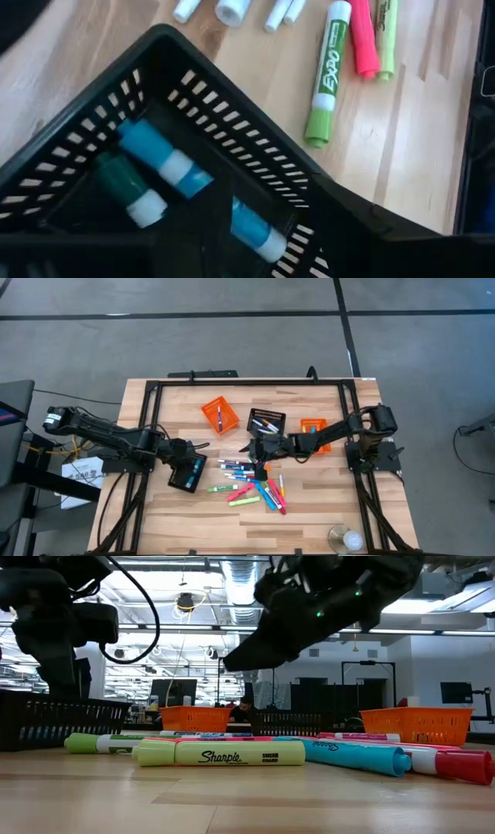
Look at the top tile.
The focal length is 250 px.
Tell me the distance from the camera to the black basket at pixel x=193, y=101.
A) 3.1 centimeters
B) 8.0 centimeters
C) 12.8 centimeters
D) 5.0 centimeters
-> C
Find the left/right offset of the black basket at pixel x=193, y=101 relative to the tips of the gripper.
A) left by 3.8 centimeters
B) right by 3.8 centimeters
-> A
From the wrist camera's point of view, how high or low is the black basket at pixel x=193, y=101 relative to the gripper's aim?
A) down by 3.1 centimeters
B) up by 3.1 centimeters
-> B
